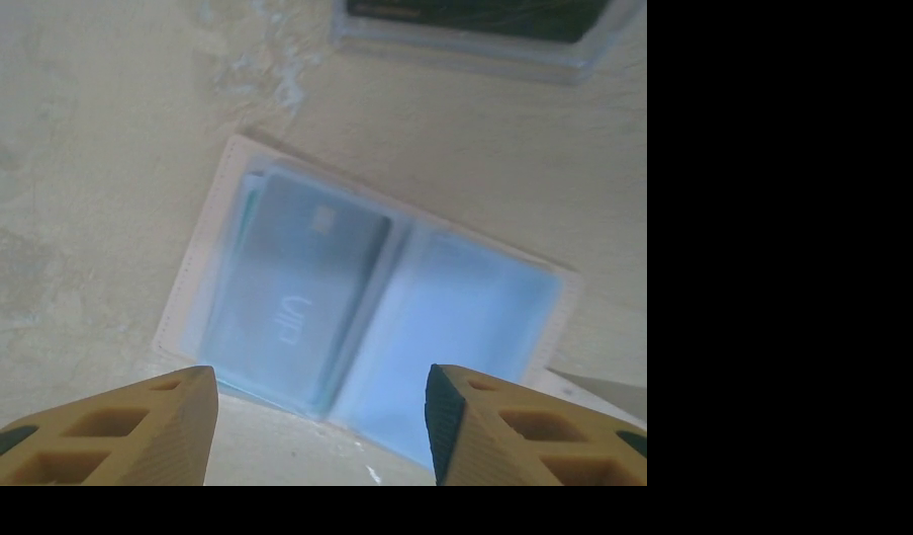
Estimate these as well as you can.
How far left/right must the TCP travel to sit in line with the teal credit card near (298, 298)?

Left 1.1cm

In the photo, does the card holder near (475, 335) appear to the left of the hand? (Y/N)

N

